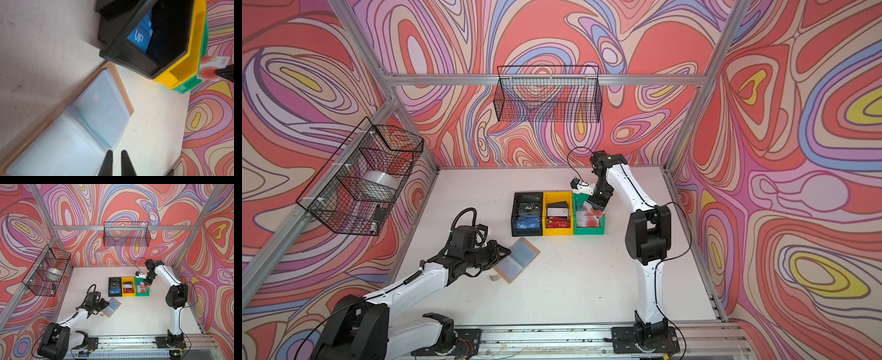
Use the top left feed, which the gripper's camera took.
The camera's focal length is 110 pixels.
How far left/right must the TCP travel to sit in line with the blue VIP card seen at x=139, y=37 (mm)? Right 39mm
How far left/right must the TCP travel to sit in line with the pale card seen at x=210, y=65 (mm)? Right 255mm
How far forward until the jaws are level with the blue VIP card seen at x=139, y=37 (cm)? 13.3cm
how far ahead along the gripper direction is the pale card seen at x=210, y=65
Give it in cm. 23.0cm
